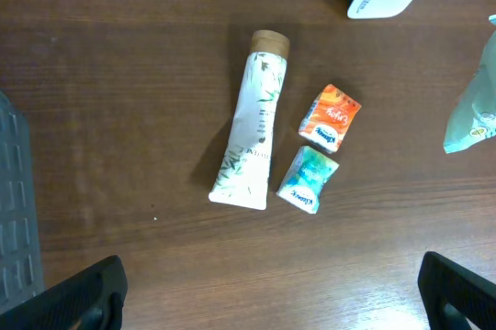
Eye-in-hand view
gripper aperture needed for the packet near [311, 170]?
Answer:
0.048 m
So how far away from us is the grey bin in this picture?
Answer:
0.263 m
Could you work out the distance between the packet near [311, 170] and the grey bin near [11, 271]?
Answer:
0.310 m
